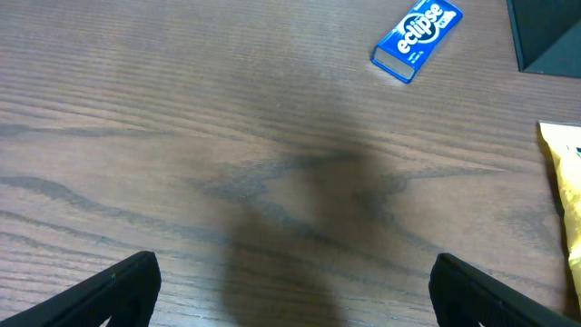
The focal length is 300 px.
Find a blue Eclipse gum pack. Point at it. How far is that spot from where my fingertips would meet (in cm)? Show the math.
Where the fingertips would meet: pixel (290, 268), depth ≈ 9.5 cm
Blue Eclipse gum pack: pixel (400, 54), depth ≈ 22.6 cm
Ahead = object depth - fingertip depth = 22.6 - 9.5 = 13.1 cm
Right of the fingertips ≈ 8.4 cm
Down from the fingertips ≈ -11.8 cm
Distance = sqrt(ahead^2 + right^2 + down^2) = sqrt(13.1^2 + 8.4^2 + (-11.8)^2) = 19.5 cm
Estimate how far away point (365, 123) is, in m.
0.228
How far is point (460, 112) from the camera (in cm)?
23.2
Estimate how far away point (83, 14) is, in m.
0.269
